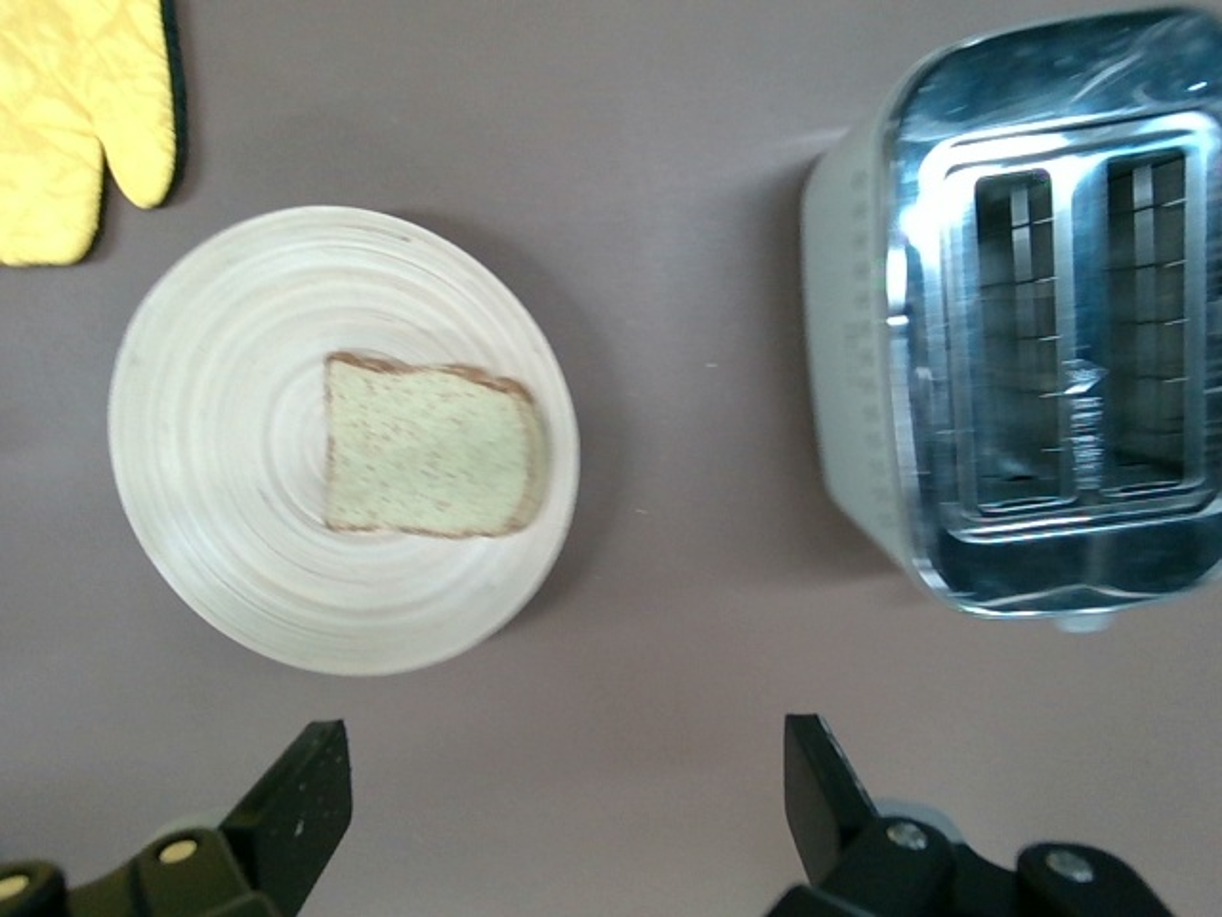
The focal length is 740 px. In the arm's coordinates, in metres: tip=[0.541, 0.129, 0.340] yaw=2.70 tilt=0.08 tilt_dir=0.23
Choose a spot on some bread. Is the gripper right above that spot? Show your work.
Bread: pixel (434, 447)
Going straight down, the gripper lands at: (626, 464)
Gap right in the picture ≈ -0.122 m
Gap up in the picture ≈ 0.017 m
Picture right, in the arm's axes = (cos(yaw), sin(yaw)) = (cos(2.70), sin(2.70)) = (-0.904, 0.427)
Picture up, in the arm's axes = (-sin(yaw), cos(yaw)) = (-0.427, -0.904)
Move = gap right * picture right + gap up * picture up = -0.122 * (-0.904, 0.427) + 0.017 * (-0.427, -0.904) = (0.103, -0.067) m
Target = tip + move = (0.541, 0.129) + (0.103, -0.067) = (0.644, 0.062) m
Length of the move = sqrt(0.103^2 + (-0.067)^2) = 0.123 m
Lined up (within 0.02 m)? 0.123 >= 0.02, so no
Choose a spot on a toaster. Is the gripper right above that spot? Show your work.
Toaster: pixel (1012, 253)
Going straight down, the gripper lands at: (626, 464)
Gap right in the picture ≈ 0.177 m
Gap up in the picture ≈ 0.121 m
Picture right, in the arm's axes = (cos(yaw), sin(yaw)) = (cos(2.70), sin(2.70)) = (-0.904, 0.427)
Picture up, in the arm's axes = (-sin(yaw), cos(yaw)) = (-0.427, -0.904)
Move = gap right * picture right + gap up * picture up = 0.177 * (-0.904, 0.427) + 0.121 * (-0.427, -0.904) = (-0.212, -0.034) m
Target = tip + move = (0.541, 0.129) + (-0.212, -0.034) = (0.329, 0.095) m
Length of the move = sqrt((-0.212)^2 + (-0.034)^2) = 0.215 m
Lined up (within 0.02 m)? 0.215 >= 0.02, so no
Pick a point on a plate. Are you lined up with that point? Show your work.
Plate: pixel (218, 411)
Going straight down, the gripper lands at: (626, 464)
Gap right in the picture ≈ -0.272 m
Gap up in the picture ≈ 0.040 m
Picture right, in the arm's axes = (cos(yaw), sin(yaw)) = (cos(2.70), sin(2.70)) = (-0.904, 0.427)
Picture up, in the arm's axes = (-sin(yaw), cos(yaw)) = (-0.427, -0.904)
Move = gap right * picture right + gap up * picture up = -0.272 * (-0.904, 0.427) + 0.040 * (-0.427, -0.904) = (0.229, -0.152) m
Target = tip + move = (0.541, 0.129) + (0.229, -0.152) = (0.770, -0.023) m
Length of the move = sqrt(0.229^2 + (-0.152)^2) = 0.275 m
Lined up (within 0.02 m)? 0.275 >= 0.02, so no
